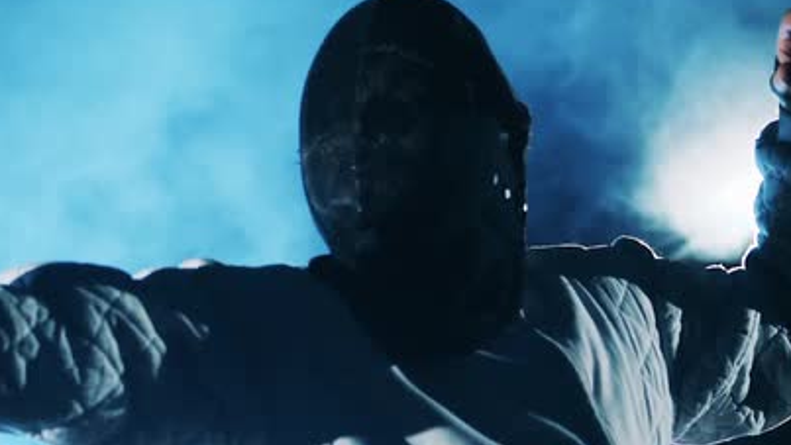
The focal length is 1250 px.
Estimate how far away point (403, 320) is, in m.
1.16
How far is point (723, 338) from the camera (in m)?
1.36
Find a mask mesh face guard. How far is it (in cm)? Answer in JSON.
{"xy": [391, 112], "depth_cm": 120.4}
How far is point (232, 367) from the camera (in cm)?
109.1
